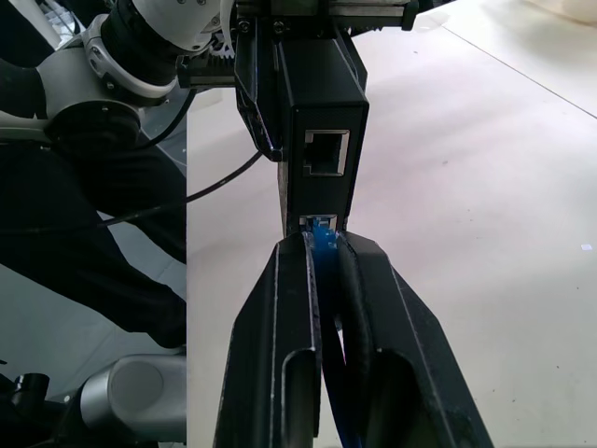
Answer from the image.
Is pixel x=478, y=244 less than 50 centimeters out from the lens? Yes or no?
Yes
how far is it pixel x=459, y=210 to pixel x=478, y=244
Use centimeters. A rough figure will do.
3
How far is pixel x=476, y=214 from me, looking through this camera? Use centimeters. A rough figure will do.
28
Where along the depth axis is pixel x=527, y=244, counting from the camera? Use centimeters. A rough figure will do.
25
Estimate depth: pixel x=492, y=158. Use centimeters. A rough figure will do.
31
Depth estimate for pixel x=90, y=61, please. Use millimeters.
226
